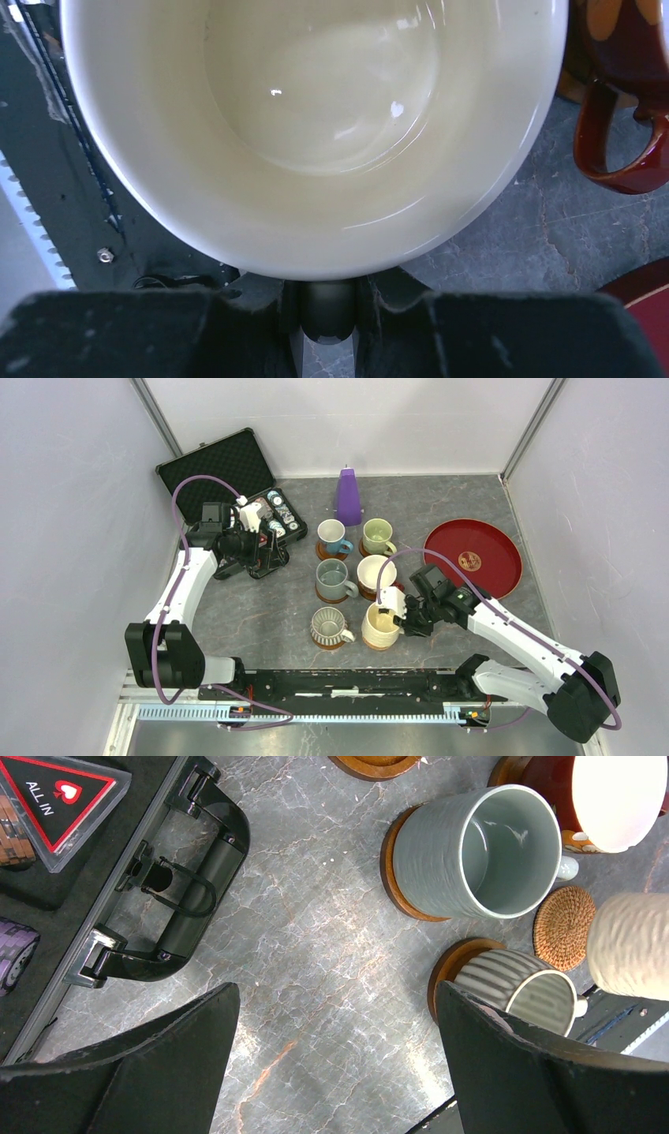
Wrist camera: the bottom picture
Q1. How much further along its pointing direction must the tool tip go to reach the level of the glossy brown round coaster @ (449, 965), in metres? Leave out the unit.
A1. 0.118

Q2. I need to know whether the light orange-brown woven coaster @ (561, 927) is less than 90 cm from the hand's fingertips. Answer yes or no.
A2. Yes

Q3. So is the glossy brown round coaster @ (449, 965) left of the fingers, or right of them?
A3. right

